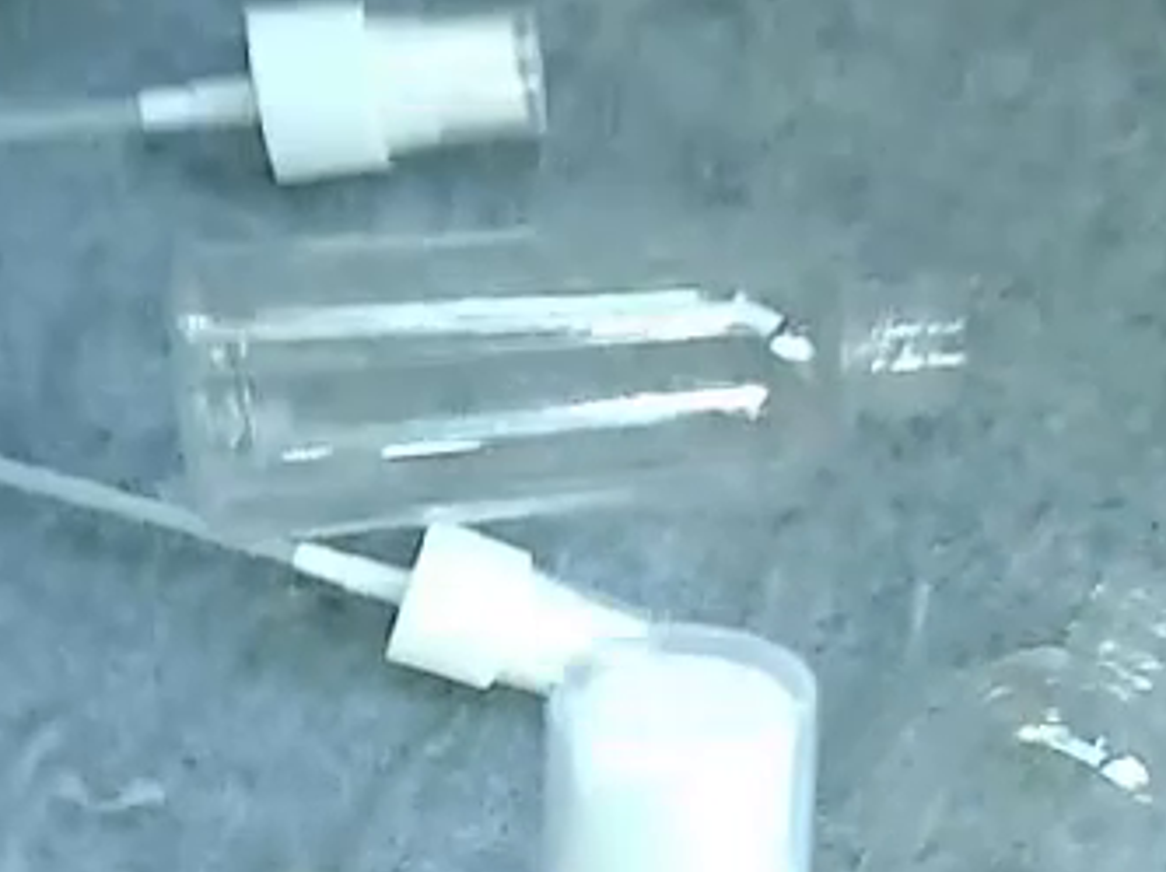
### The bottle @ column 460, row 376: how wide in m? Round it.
0.04 m

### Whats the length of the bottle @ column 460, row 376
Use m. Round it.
0.13 m

